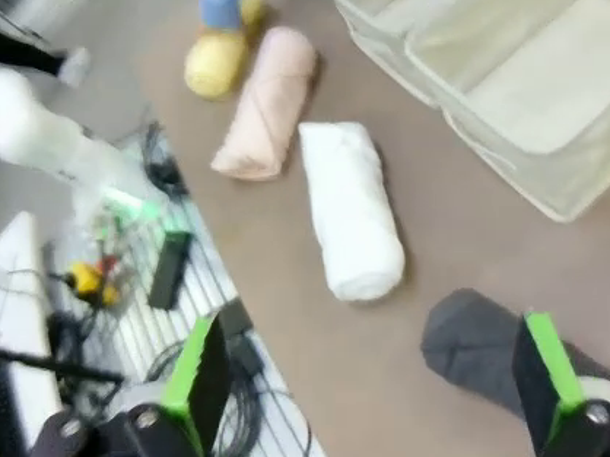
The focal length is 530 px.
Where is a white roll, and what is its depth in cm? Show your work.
Position in the image: (350, 210)
Edges: (313, 217), (387, 199)
Span in pixels = √((387 − 313)² + (217 − 199)²) = 76 px
Real span ≈ 8.3 cm
Distance from the camera = focal length × real span / span in pixels = 530 × 8.3 / 76 = 57.9 cm
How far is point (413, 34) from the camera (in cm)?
53.9
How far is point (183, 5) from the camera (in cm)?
287.6
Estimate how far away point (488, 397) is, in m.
0.482
